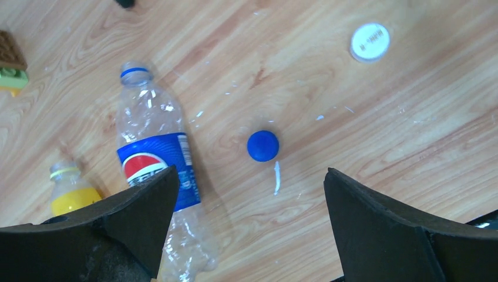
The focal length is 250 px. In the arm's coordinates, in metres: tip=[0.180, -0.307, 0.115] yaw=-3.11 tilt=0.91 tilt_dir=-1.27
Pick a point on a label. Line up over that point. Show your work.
Label: at (161, 151)
Going straight down, the gripper lands at: (285, 159)
Gap right in the picture: about -0.112 m
Gap up in the picture: about 0.006 m
Picture right, in the arm's axes = (cos(yaw), sin(yaw)) = (cos(-3.11), sin(-3.11)) = (-1.000, -0.032)
Picture up, in the arm's axes = (-sin(yaw), cos(yaw)) = (0.032, -1.000)
Move = gap right * picture right + gap up * picture up = -0.112 * (-1.000, -0.032) + 0.006 * (0.032, -1.000) = (0.112, -0.002) m
Target = tip + move = (0.180, -0.307) + (0.112, -0.002) = (0.292, -0.309) m
Length of the move = sqrt(0.112^2 + (-0.002)^2) = 0.112 m
Already lined up (within 0.02 m)? 0.112 >= 0.02, so no
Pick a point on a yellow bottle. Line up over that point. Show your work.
Yellow bottle: at (75, 194)
Going straight down, the gripper lands at: (285, 159)
Gap right in the picture: about -0.239 m
Gap up in the picture: about -0.048 m
Picture right, in the arm's axes = (cos(yaw), sin(yaw)) = (cos(-3.11), sin(-3.11)) = (-1.000, -0.032)
Picture up, in the arm's axes = (-sin(yaw), cos(yaw)) = (0.032, -1.000)
Move = gap right * picture right + gap up * picture up = -0.239 * (-1.000, -0.032) + (-0.048) * (0.032, -1.000) = (0.237, 0.056) m
Target = tip + move = (0.180, -0.307) + (0.237, 0.056) = (0.417, -0.251) m
Length of the move = sqrt(0.237^2 + 0.056^2) = 0.244 m
Already lined up (within 0.02 m)? 0.244 >= 0.02, so no
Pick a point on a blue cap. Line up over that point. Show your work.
Blue cap: at (263, 146)
Going straight down, the gripper lands at: (285, 159)
Gap right in the picture: about -0.018 m
Gap up in the picture: about 0.012 m
Picture right, in the arm's axes = (cos(yaw), sin(yaw)) = (cos(-3.11), sin(-3.11)) = (-1.000, -0.032)
Picture up, in the arm's axes = (-sin(yaw), cos(yaw)) = (0.032, -1.000)
Move = gap right * picture right + gap up * picture up = -0.018 * (-1.000, -0.032) + 0.012 * (0.032, -1.000) = (0.018, -0.011) m
Target = tip + move = (0.180, -0.307) + (0.018, -0.011) = (0.198, -0.318) m
Length of the move = sqrt(0.018^2 + (-0.011)^2) = 0.021 m
Already lined up (within 0.02 m)? 0.021 >= 0.02, so no
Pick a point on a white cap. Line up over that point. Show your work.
White cap: at (370, 40)
Going straight down, the gripper lands at: (285, 159)
Gap right in the picture: about 0.072 m
Gap up in the picture: about 0.102 m
Picture right, in the arm's axes = (cos(yaw), sin(yaw)) = (cos(-3.11), sin(-3.11)) = (-1.000, -0.032)
Picture up, in the arm's axes = (-sin(yaw), cos(yaw)) = (0.032, -1.000)
Move = gap right * picture right + gap up * picture up = 0.072 * (-1.000, -0.032) + 0.102 * (0.032, -1.000) = (-0.069, -0.104) m
Target = tip + move = (0.180, -0.307) + (-0.069, -0.104) = (0.111, -0.411) m
Length of the move = sqrt((-0.069)^2 + (-0.104)^2) = 0.125 m
Already lined up (within 0.02 m)? 0.125 >= 0.02, so no
